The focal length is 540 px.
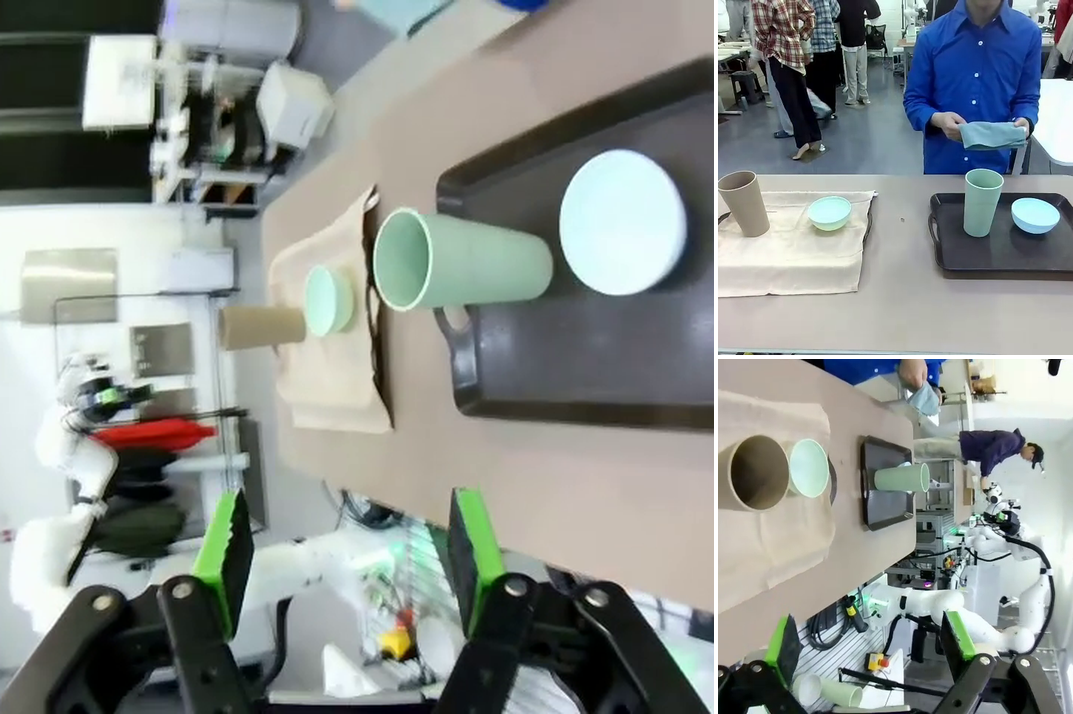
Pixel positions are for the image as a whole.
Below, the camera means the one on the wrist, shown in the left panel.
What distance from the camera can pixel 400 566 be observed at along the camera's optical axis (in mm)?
1043

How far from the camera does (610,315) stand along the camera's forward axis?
44.9 cm

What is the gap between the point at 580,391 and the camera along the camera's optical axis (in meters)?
0.483

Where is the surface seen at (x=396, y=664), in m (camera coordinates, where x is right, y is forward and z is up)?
(0.084, 0.980, -0.626)

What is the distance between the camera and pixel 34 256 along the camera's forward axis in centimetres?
398.3

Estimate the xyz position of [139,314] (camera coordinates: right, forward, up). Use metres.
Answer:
(-1.873, 4.390, 0.372)

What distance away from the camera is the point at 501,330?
22.62 inches

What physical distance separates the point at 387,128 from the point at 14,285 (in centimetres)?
431.7

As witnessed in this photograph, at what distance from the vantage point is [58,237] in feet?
13.405

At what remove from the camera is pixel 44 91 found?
12.399ft

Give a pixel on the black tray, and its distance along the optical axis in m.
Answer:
(663, 358), 0.403 m

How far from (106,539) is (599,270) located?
13.903 feet

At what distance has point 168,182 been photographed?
3.255 metres

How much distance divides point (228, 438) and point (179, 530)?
93.6 centimetres

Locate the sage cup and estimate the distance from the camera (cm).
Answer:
[477,266], 44.2 cm

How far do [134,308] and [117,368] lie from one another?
1.753 feet

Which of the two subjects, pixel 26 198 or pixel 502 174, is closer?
pixel 502 174

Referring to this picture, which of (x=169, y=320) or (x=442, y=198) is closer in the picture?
(x=442, y=198)

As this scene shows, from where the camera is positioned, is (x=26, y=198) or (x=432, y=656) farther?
(x=26, y=198)
